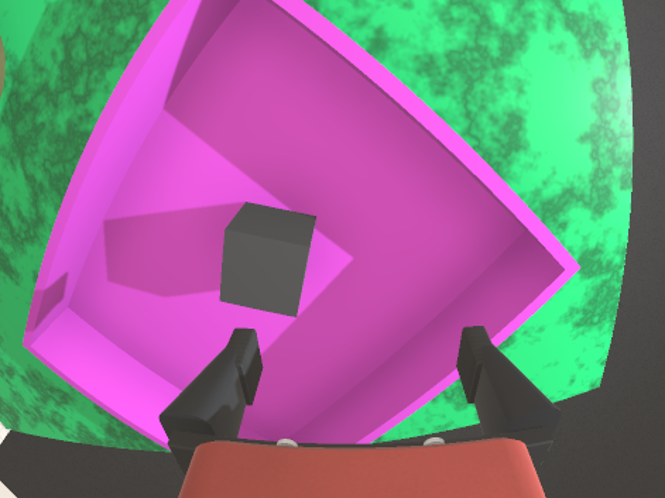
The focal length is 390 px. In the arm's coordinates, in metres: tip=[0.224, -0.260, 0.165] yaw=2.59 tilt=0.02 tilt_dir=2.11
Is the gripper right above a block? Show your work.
Block: at (266, 258)
Where the gripper would land: (354, 228)
Offset right in the image ≈ -0.047 m
Offset up in the image ≈ 0.002 m
Image right, in the arm's axes = (cos(yaw), sin(yaw)) = (cos(2.59), sin(2.59)) = (-0.852, 0.524)
Image up, in the arm's axes = (-sin(yaw), cos(yaw)) = (-0.524, -0.852)
Move = offset right × image right + offset up × image up = -0.047 × (-0.852, 0.524) + 0.002 × (-0.524, -0.852) = (0.039, -0.026) m
Target = tip + move = (0.224, -0.260) + (0.039, -0.026) = (0.263, -0.286) m
Distance to move = √(0.039² + (-0.026)²) = 0.047 m
Lined up (within 0.02 m)? 0.047 ≥ 0.02, so no
